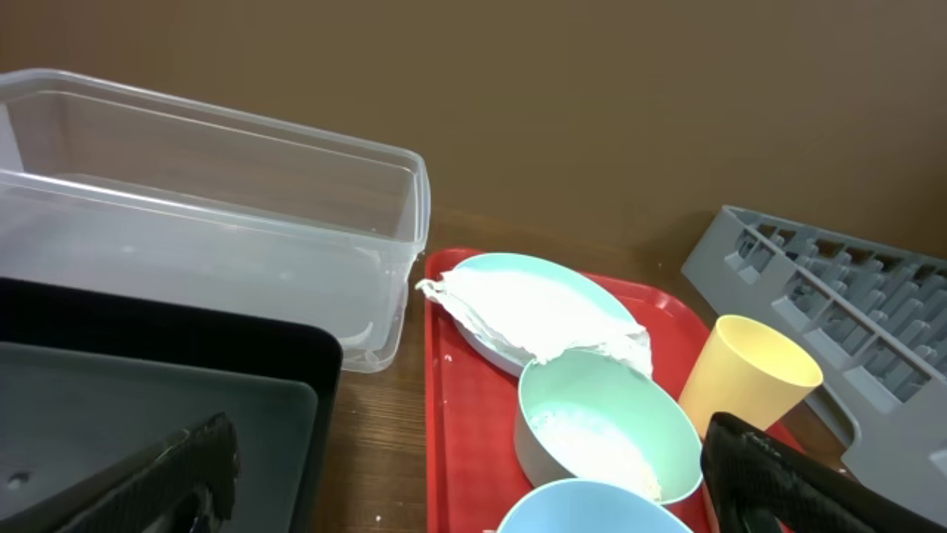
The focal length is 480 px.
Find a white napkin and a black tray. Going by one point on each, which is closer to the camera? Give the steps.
White napkin: pixel (518, 310), depth ≈ 44.9 cm
Black tray: pixel (123, 367), depth ≈ 28.3 cm
Comparison: 28.3 < 44.9
Closer: black tray
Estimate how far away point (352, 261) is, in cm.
29.4
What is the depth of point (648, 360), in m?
0.403
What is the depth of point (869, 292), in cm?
64.1
